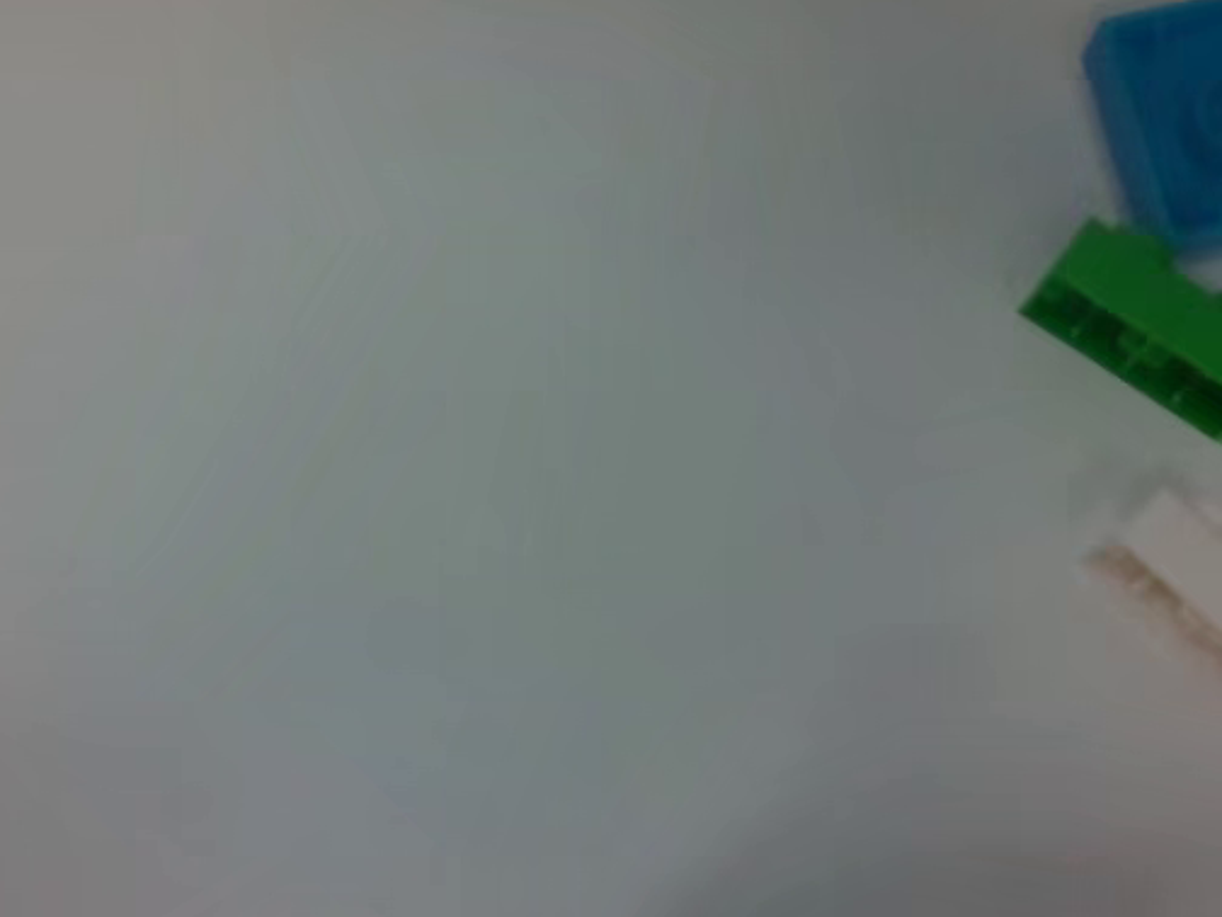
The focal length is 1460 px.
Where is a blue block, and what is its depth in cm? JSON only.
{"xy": [1155, 59], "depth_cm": 20.3}
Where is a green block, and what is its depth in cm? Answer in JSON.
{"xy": [1116, 302], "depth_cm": 18.9}
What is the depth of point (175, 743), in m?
0.21
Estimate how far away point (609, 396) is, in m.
0.21
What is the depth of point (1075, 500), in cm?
20.1
